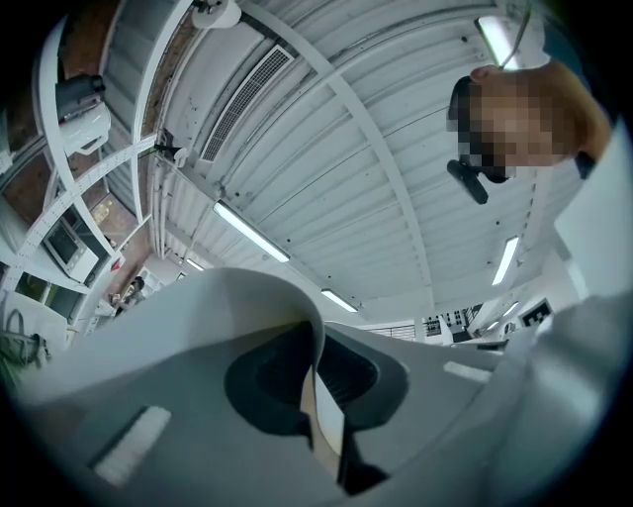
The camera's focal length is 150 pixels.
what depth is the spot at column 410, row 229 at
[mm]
The spot at column 410, row 229 sits about 1593 mm away.

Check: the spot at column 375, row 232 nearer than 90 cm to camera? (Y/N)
N

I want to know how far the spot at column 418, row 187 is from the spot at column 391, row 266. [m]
Around 1.444 m, point to point.

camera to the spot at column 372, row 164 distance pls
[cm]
Around 130.9 cm.

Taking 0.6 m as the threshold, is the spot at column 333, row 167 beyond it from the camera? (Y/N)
Y

